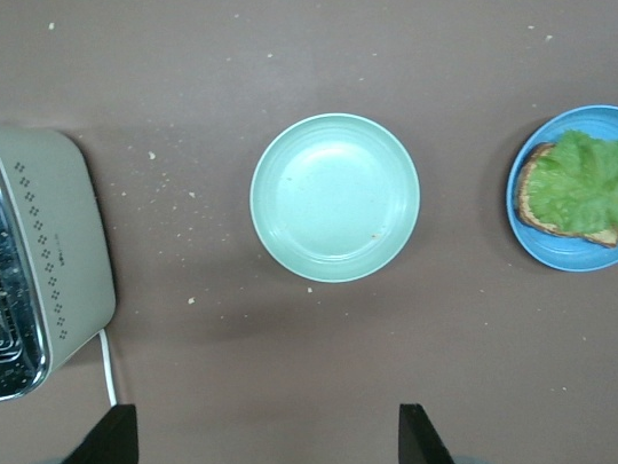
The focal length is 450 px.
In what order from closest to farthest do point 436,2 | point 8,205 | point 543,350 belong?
point 8,205, point 436,2, point 543,350

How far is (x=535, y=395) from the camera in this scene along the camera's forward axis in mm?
601

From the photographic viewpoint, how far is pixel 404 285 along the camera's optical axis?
56.7cm

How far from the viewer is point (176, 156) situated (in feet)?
1.73

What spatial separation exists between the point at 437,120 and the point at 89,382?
1.815 ft

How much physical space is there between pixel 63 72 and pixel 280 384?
464 millimetres

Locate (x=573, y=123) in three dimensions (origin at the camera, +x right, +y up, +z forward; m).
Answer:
(0.316, 0.129, 0.538)

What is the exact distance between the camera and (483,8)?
0.52m

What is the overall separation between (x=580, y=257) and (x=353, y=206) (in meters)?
0.29

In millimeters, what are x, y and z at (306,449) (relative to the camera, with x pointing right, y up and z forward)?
(-4, -300, 600)

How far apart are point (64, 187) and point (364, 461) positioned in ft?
1.69

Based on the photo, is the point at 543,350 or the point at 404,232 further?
the point at 543,350

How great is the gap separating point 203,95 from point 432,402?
0.49 metres

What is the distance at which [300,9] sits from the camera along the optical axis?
1.665ft

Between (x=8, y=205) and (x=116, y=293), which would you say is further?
(x=116, y=293)

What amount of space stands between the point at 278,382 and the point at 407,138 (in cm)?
35.2

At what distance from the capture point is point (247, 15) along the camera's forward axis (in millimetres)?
506

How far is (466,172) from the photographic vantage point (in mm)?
548

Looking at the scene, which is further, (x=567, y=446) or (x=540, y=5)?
(x=567, y=446)

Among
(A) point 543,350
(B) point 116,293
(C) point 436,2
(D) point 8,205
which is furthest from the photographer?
(A) point 543,350

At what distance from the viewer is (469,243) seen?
1.844ft

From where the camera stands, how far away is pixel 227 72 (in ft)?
1.69

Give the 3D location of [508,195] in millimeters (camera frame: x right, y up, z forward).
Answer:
(238, 43, 534)
